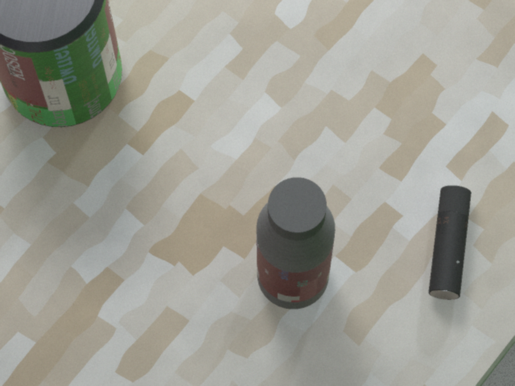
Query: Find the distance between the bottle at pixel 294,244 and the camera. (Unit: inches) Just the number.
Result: 29.4
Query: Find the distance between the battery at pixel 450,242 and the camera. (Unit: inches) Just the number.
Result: 32.7
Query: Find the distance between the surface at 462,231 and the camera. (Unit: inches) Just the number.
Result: 32.9
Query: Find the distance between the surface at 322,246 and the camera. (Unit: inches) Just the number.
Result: 29.8
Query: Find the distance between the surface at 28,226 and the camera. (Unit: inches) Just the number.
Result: 33.7
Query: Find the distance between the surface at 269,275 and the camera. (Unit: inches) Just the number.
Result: 31.2
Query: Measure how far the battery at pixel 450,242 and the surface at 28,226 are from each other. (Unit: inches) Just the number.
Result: 9.8
